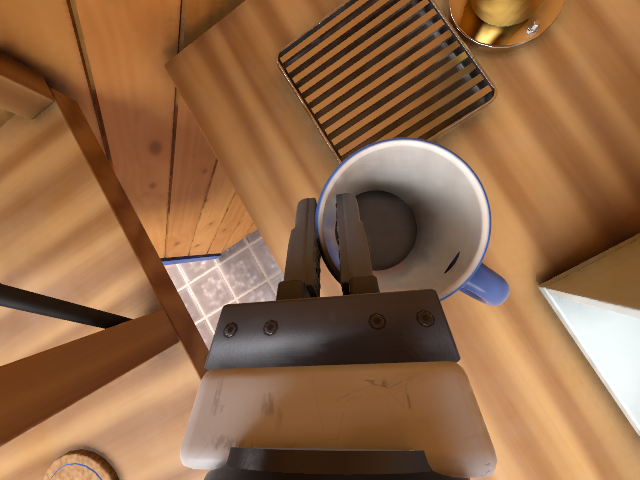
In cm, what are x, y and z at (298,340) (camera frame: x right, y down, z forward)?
(-0.6, 2.9, 6.4)

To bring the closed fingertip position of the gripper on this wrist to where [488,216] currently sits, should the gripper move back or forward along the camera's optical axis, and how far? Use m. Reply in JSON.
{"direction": "back", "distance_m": 0.030}

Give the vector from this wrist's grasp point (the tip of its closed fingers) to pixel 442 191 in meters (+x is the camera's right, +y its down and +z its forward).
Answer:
(0.065, -0.008, -0.002)

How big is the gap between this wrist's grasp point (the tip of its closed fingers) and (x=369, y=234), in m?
0.07

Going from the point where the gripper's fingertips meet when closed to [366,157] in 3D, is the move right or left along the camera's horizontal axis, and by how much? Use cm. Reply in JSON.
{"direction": "right", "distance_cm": 1.8}

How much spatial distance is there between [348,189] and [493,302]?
102 millimetres

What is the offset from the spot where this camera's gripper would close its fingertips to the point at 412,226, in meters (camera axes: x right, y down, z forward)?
(0.073, 0.008, 0.059)

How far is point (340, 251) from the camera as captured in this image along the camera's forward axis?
9.6 centimetres

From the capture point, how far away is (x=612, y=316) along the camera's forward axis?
0.19 metres

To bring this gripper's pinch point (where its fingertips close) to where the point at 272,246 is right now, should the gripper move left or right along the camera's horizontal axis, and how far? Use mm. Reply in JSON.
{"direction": "left", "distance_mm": 56}

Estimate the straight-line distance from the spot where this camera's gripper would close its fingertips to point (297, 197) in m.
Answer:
0.12

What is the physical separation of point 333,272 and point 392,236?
101mm

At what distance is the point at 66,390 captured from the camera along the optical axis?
5.02 inches

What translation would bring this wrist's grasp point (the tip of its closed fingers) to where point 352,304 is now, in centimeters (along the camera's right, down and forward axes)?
(0.5, 3.8, -6.1)

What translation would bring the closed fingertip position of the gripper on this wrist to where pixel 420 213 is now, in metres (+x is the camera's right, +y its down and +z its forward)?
(0.072, -0.001, 0.043)

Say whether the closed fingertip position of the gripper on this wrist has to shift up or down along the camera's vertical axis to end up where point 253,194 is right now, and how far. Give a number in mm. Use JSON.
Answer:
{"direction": "up", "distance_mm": 31}

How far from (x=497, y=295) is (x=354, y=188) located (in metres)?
0.10

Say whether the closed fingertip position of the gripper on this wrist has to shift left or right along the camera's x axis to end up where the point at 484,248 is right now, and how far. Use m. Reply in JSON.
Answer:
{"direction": "right", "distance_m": 0.068}

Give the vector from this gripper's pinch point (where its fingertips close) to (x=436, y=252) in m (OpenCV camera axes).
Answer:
(0.068, 0.027, 0.011)

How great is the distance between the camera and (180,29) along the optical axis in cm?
26.3
